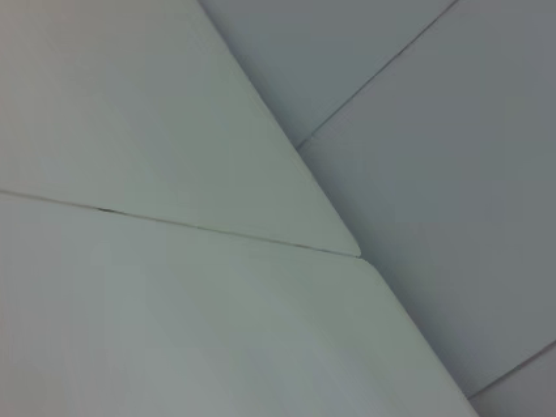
the spot at (497, 323) distance to camera	889 mm
the spot at (534, 235) range from camera	881 mm
sensor-to-spot at (394, 300) distance	921 mm
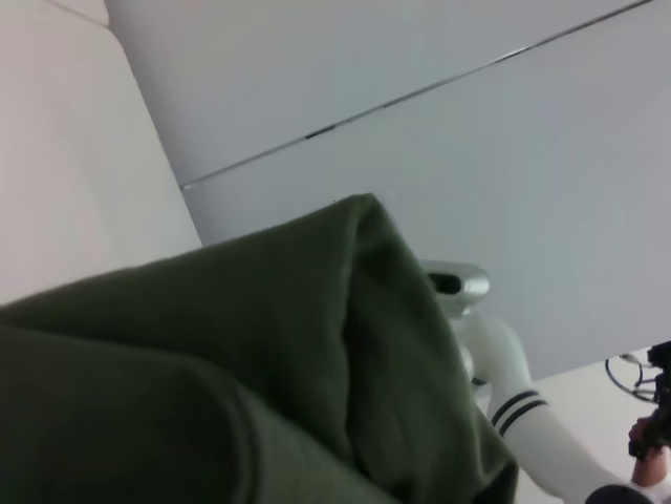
the spot at (111, 234) distance to camera	576 mm
the spot at (114, 96) range from camera	686 mm
sensor-to-spot at (568, 368) distance	771 mm
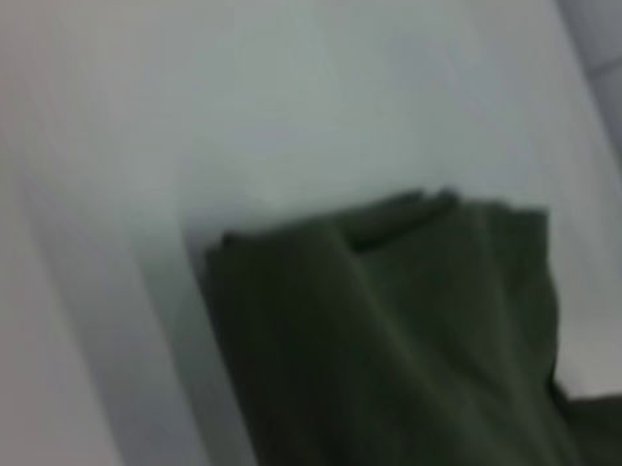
the spot at (236, 418) distance to camera	254 mm
the spot at (169, 8) range from camera	290 mm
sensor-to-spot at (214, 282) distance	260 mm
